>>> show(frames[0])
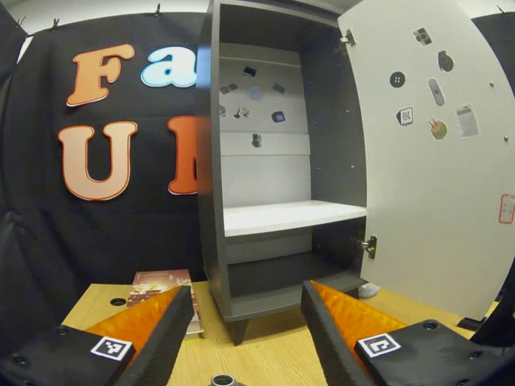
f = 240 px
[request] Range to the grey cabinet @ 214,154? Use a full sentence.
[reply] The distance from the camera to the grey cabinet @ 214,154 is 0.386 m.
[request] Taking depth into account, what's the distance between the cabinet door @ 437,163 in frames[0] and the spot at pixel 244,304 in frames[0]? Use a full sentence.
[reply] Taking depth into account, the cabinet door @ 437,163 in frames[0] and the spot at pixel 244,304 in frames[0] are 0.504 m apart.
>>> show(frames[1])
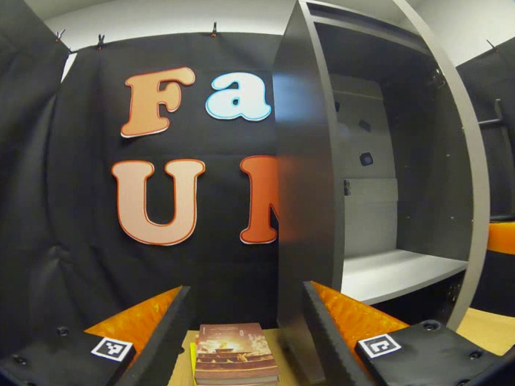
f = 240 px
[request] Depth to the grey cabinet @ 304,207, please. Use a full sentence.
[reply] From where the picture was taken, the grey cabinet @ 304,207 is about 0.428 m away.
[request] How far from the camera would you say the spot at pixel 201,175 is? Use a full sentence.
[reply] From where the picture was taken, the spot at pixel 201,175 is about 0.748 m away.
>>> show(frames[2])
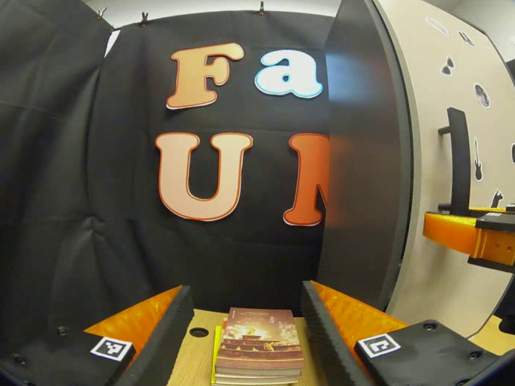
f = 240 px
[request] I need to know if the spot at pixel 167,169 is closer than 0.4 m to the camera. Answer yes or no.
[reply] no
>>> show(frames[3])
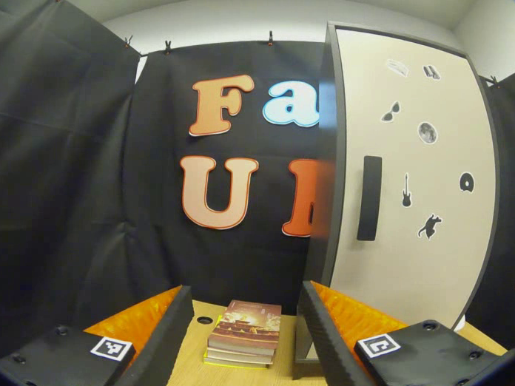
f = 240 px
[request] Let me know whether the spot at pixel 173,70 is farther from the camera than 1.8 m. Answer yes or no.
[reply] no
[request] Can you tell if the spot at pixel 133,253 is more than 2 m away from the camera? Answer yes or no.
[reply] no
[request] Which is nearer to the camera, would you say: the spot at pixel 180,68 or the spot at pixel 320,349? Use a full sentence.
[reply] The nearer to the camera, of the spot at pixel 180,68 and the spot at pixel 320,349, is the spot at pixel 320,349.
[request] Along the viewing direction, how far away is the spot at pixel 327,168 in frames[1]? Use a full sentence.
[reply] From where the picture was taken, the spot at pixel 327,168 in frames[1] is about 0.326 m away.
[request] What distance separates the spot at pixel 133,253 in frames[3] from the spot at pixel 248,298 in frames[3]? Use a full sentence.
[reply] From the spot at pixel 133,253 in frames[3] to the spot at pixel 248,298 in frames[3] it is 0.556 m.
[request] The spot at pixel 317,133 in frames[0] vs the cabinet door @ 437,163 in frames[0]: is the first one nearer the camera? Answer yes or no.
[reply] no
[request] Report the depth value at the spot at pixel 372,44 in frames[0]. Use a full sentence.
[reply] The picture puts the spot at pixel 372,44 in frames[0] at a depth of 0.402 m.
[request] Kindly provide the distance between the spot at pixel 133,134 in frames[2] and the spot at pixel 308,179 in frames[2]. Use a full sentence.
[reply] Going straight from the spot at pixel 133,134 in frames[2] to the spot at pixel 308,179 in frames[2] covers 0.635 m.
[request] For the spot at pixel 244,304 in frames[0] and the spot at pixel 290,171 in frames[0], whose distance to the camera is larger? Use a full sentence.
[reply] Ranking the spot at pixel 244,304 in frames[0] and the spot at pixel 290,171 in frames[0] by depth, the farther comes out as the spot at pixel 290,171 in frames[0].
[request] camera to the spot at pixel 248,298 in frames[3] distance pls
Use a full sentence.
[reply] The picture puts the spot at pixel 248,298 in frames[3] at a depth of 0.884 m.
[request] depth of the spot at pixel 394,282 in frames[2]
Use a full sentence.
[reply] Relative to the camera, the spot at pixel 394,282 in frames[2] sits at a depth of 0.251 m.
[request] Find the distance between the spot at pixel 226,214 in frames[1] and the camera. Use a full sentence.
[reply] Looking through the camera, the spot at pixel 226,214 in frames[1] is about 0.745 m away.
